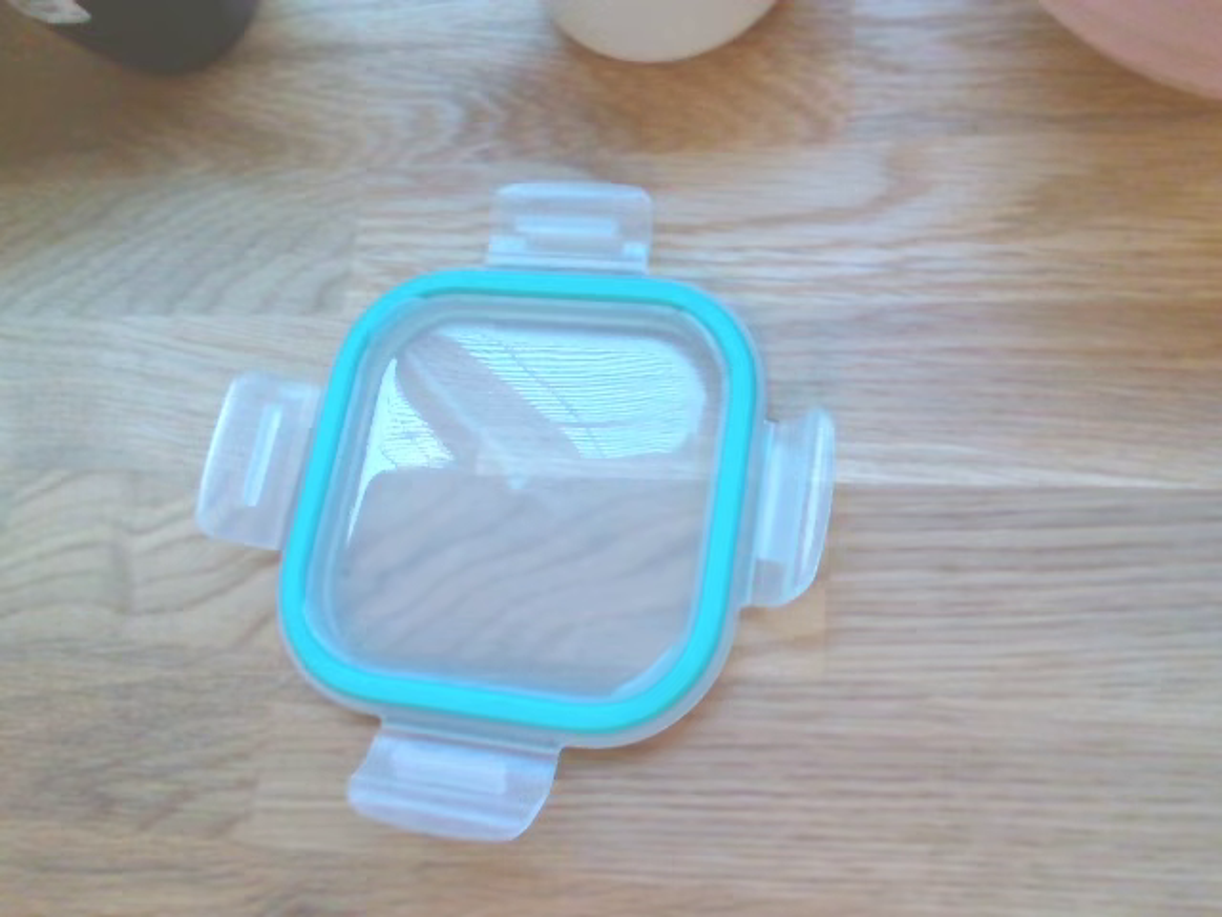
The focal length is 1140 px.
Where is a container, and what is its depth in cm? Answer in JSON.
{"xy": [527, 507], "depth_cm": 31.7}
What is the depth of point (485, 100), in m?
0.365
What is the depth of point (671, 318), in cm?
32.3
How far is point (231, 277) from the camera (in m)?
0.365
